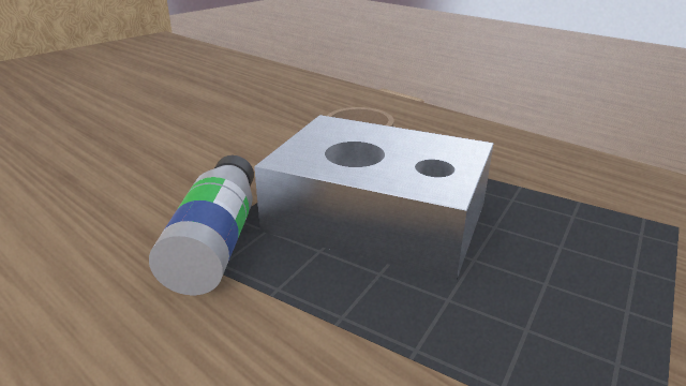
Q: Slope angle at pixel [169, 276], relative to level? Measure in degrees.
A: 90
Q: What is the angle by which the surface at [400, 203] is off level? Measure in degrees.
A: 89
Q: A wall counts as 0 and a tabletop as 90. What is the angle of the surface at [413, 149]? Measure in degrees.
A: 90
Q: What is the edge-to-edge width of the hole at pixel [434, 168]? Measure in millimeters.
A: 26
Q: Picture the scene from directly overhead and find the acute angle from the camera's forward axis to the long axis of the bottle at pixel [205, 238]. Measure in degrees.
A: 3
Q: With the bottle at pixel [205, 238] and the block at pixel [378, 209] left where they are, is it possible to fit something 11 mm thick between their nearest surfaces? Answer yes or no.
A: No.
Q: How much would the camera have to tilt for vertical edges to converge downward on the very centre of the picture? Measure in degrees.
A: 60
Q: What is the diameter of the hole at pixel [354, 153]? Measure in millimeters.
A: 42
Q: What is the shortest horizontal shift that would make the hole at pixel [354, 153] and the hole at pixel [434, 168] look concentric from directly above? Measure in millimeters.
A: 56
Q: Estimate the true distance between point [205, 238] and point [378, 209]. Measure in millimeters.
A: 104
